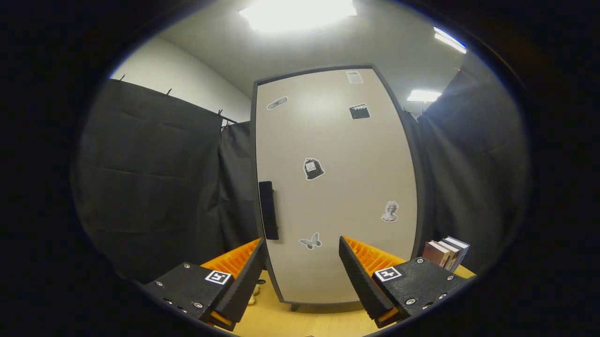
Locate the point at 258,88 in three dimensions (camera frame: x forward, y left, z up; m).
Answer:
(0.365, 0.129, 0.285)

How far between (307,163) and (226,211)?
0.965m

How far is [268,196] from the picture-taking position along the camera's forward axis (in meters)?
0.309

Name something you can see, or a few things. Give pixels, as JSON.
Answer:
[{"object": "black vertical handle", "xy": [268, 210]}]

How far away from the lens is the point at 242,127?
133.8cm

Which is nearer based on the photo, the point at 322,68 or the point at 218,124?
the point at 322,68

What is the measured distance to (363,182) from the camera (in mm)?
280

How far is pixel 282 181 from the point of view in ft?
1.027

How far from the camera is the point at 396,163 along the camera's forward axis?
267 millimetres

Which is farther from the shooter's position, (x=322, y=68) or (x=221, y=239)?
(x=221, y=239)

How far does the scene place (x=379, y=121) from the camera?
280 mm

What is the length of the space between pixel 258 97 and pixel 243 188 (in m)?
0.853

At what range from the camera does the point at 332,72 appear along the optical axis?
319 millimetres

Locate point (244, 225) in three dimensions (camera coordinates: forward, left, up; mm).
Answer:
(967, 412, -408)

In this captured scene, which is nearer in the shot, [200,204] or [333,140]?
[333,140]

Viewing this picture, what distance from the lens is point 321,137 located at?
0.307 m

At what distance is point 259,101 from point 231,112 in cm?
186.9

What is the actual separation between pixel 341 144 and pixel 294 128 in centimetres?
11.0
